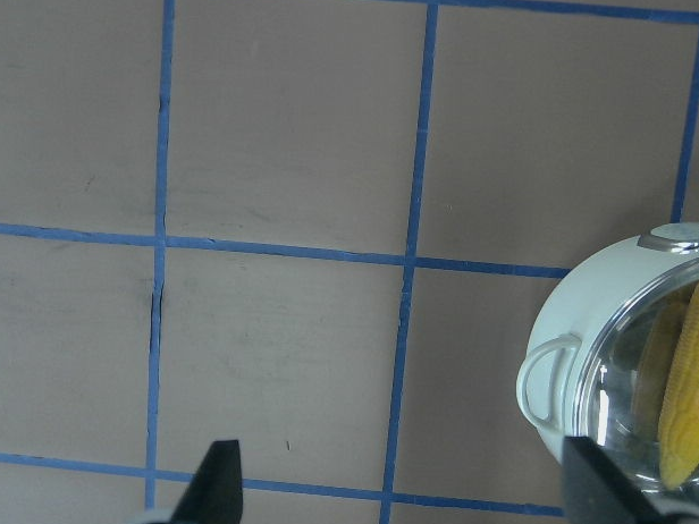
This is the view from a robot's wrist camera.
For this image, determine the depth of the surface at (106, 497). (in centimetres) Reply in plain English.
54.5 cm.

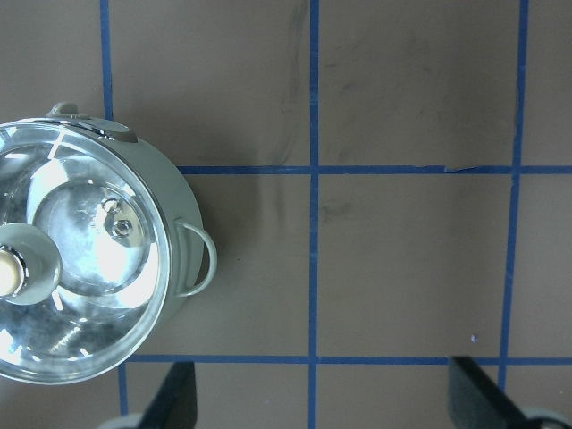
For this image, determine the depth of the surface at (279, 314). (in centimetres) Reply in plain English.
51.5 cm.

